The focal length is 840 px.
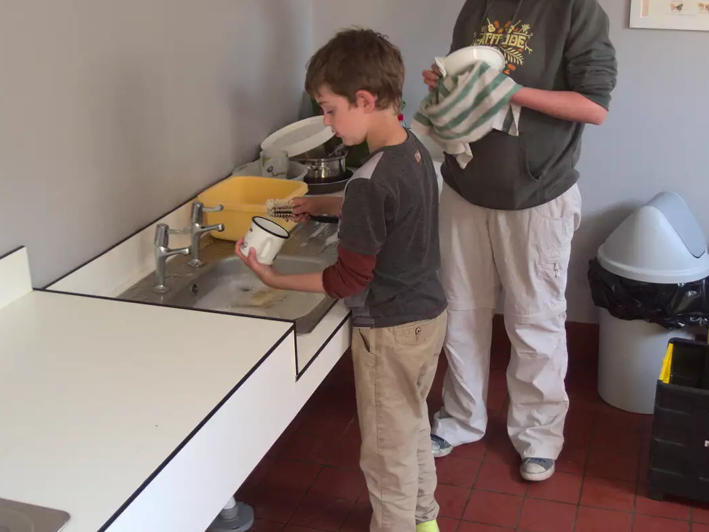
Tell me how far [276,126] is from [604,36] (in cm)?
113

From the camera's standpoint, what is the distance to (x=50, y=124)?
171 cm

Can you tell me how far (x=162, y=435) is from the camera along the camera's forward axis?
1.24 meters

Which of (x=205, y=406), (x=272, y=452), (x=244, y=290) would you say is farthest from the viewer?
(x=272, y=452)

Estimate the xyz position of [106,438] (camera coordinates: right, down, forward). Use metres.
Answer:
(-0.36, 0.25, 1.24)

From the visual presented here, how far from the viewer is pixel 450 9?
2.74 meters

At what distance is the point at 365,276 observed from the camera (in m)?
1.65

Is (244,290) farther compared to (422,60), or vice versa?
(422,60)

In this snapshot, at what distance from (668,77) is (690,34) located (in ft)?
0.46

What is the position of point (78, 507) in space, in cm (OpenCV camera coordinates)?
(-35, 31, 110)

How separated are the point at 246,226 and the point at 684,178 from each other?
1.45 m

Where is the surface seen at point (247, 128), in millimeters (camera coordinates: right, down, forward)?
(-322, -416, 2547)

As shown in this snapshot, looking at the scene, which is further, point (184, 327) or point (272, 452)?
point (272, 452)

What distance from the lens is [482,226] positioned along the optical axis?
2251 mm

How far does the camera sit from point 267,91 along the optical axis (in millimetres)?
2660

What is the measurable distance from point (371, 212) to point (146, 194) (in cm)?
72

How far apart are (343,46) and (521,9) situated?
69cm

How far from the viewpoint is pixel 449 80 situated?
6.57ft

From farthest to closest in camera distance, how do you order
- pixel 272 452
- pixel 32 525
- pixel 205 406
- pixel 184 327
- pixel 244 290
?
pixel 272 452 → pixel 244 290 → pixel 184 327 → pixel 205 406 → pixel 32 525

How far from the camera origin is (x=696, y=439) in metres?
2.19

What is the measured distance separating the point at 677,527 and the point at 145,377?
150 cm

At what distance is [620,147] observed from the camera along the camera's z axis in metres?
2.69

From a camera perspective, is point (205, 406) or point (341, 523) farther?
point (341, 523)
